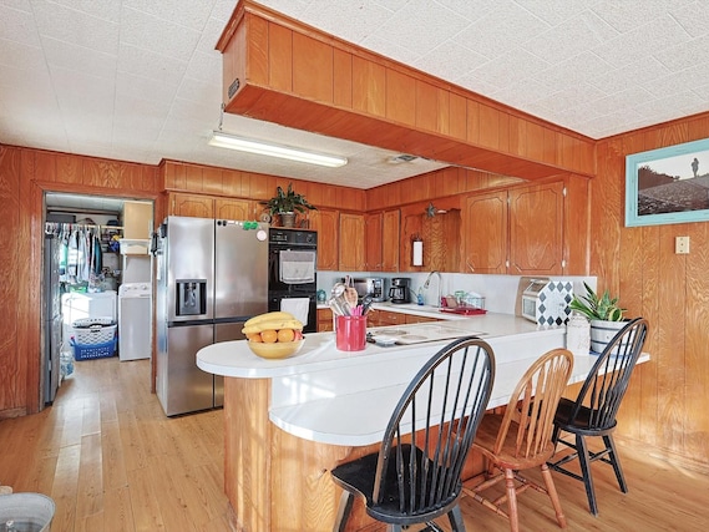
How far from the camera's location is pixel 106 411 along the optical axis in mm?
3701

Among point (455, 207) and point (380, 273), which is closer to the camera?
point (455, 207)

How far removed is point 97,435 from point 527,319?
138 inches

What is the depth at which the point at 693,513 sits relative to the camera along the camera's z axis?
218 centimetres

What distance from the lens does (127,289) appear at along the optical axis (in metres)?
5.68

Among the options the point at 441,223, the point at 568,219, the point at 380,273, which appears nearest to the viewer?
the point at 568,219

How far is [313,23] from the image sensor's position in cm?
166

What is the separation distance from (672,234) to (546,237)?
0.79 m

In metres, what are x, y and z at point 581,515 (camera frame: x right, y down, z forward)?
(1.20, 1.32, 2.16)

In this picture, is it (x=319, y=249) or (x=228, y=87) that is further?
(x=319, y=249)

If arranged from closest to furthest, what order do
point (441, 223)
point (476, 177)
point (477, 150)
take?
point (477, 150), point (476, 177), point (441, 223)

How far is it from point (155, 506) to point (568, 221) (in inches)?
130

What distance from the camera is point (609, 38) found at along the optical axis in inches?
70.0

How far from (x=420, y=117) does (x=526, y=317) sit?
2023mm

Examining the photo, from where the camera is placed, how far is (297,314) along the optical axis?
425cm

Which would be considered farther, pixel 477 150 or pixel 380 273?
pixel 380 273

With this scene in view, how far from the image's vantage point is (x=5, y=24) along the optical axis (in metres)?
1.76

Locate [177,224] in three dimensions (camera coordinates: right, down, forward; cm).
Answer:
(-156, -36, 361)

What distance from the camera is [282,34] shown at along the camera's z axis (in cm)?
163

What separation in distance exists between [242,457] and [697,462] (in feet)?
9.38

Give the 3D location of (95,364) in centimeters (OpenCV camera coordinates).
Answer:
(-348, 132, 551)

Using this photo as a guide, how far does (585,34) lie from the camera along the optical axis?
5.75ft

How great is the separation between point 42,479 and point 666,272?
4240 millimetres
